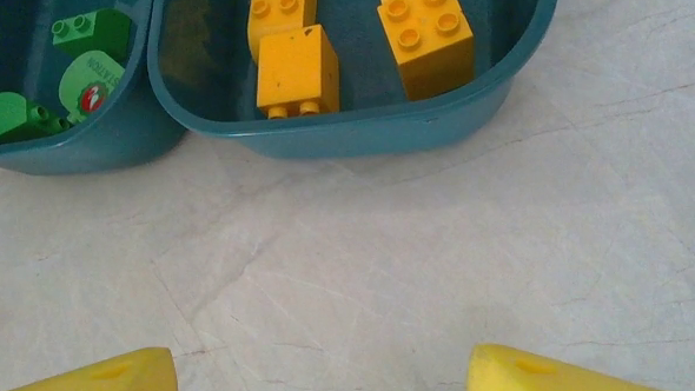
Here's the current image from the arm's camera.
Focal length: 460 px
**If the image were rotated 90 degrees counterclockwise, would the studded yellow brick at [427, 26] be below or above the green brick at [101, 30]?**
above

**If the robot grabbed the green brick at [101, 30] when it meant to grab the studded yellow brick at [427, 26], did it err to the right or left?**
left

